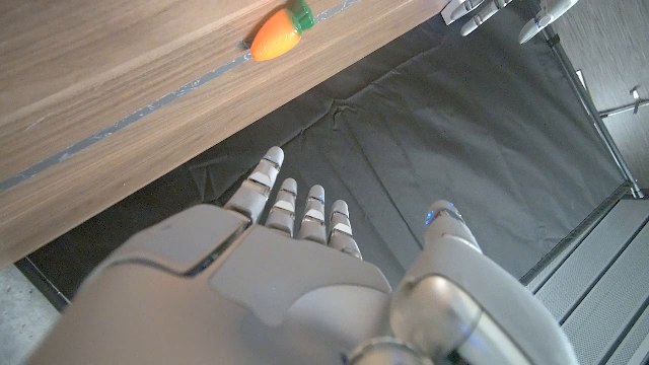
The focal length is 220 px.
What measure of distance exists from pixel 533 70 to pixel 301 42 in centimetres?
80.2

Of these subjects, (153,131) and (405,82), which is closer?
(153,131)

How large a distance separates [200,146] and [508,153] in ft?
2.796

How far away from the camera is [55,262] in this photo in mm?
463

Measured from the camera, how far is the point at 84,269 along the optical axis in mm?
473

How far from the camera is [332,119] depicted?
58.6cm

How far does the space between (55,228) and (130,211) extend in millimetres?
108

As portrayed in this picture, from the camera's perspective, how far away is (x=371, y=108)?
607 millimetres

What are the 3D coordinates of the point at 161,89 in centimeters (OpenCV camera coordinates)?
(-20.5, -11.8, 29.1)

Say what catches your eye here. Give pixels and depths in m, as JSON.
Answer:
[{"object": "orange toy carrot", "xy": [276, 33], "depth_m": 0.275}]

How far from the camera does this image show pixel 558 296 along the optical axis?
0.714 meters

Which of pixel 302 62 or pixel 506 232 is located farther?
pixel 506 232

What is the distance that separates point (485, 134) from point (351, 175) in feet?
1.426

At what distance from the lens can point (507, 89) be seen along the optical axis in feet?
2.274

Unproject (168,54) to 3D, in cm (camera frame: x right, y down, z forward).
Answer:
(-16.8, -13.7, 25.0)

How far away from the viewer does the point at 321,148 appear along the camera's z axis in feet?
1.904

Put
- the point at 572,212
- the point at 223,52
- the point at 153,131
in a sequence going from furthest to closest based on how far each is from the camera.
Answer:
the point at 572,212 > the point at 153,131 > the point at 223,52

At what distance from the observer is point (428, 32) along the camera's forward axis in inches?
25.55
